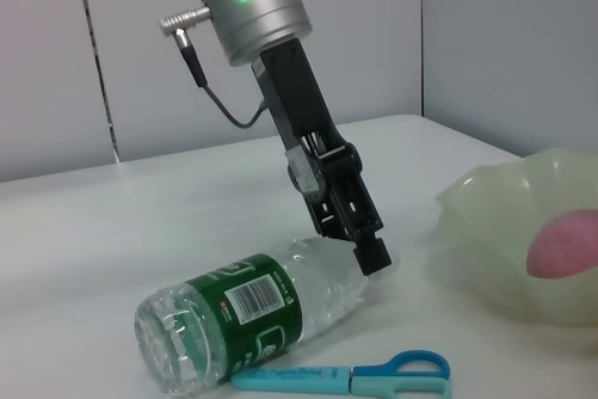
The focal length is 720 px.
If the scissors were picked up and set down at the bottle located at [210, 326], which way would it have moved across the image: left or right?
left
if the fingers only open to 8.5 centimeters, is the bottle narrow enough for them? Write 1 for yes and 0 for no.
1
